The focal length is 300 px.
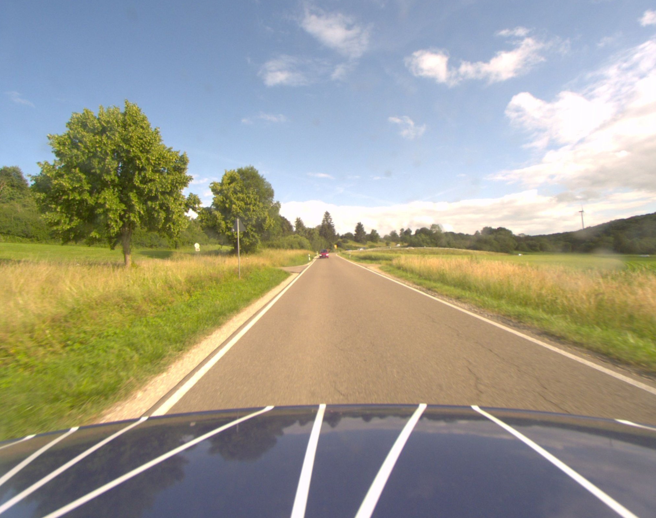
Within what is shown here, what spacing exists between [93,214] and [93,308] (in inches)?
524

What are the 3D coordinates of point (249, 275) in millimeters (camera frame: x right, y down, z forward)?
(-4388, 914, 16475)

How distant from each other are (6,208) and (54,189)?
4537 centimetres

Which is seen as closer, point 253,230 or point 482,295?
point 482,295

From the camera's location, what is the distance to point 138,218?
1589 cm

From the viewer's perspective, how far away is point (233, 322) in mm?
7341

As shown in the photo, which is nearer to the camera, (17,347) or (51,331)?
(17,347)

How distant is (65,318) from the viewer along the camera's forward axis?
19.8 feet

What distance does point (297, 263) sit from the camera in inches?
1413

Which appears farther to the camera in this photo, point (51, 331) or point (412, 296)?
point (412, 296)

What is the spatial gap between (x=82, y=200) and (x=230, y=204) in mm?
21819

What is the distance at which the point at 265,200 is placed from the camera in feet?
133

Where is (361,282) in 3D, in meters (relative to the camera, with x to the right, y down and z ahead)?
(1.66, 1.16, 15.09)

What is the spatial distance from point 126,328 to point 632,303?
11058mm

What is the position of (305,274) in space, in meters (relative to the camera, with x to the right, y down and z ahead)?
(-1.59, 1.11, 20.90)

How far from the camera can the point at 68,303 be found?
6167 millimetres

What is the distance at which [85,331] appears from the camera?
5590 millimetres

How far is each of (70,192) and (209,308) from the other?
1226cm

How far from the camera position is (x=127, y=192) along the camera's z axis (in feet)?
52.4

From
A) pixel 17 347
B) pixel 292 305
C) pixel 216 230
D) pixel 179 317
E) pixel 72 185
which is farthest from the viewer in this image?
pixel 216 230

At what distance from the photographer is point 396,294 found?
10.7 meters

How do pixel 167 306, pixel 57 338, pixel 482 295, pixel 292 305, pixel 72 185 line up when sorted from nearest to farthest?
pixel 57 338 < pixel 167 306 < pixel 292 305 < pixel 482 295 < pixel 72 185

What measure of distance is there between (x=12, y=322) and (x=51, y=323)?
1.74 ft
